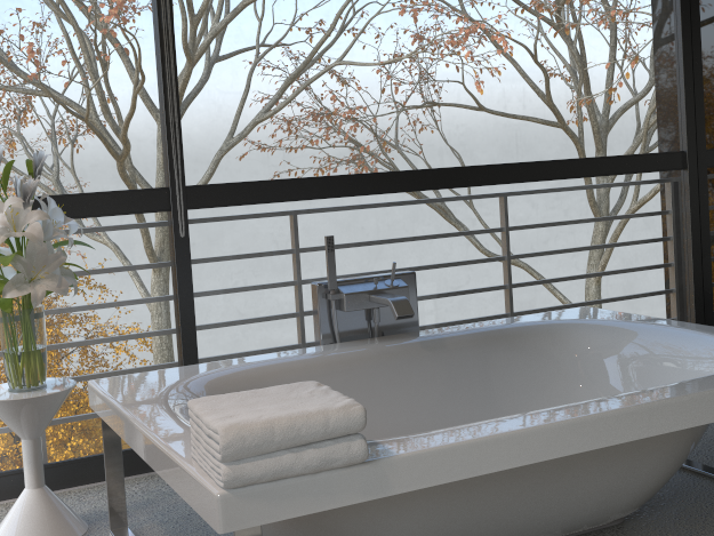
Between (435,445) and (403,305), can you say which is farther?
(403,305)

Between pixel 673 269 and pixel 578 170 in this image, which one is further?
pixel 673 269

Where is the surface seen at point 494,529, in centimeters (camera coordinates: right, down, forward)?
(36, 69, 270)

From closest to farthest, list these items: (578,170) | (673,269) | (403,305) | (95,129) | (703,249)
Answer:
(403,305) < (578,170) < (703,249) < (673,269) < (95,129)

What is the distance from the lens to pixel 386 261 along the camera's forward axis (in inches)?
227

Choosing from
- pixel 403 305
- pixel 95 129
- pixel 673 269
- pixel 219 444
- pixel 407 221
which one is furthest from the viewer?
pixel 95 129

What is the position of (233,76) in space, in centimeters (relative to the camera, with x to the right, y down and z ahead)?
(-67, -105, 549)

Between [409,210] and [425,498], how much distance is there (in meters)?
3.48

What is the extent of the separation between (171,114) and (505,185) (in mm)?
2864

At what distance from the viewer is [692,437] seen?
291 centimetres

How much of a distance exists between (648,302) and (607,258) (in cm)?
1295

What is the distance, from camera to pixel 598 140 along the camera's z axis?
19694 mm

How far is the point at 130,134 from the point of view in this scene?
5.37 metres

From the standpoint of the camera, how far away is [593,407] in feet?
8.12

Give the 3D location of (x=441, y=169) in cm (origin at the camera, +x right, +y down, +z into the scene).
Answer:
(37, -43, 439)

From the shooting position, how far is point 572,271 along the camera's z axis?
21.4 feet

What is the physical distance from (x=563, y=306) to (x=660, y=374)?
4821 mm

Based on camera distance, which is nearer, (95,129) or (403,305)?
(403,305)

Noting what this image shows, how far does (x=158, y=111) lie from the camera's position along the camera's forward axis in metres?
16.9

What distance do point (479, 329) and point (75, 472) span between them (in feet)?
5.18

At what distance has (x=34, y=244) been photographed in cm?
313

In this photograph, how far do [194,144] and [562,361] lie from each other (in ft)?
8.71

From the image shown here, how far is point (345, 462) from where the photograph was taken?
211cm
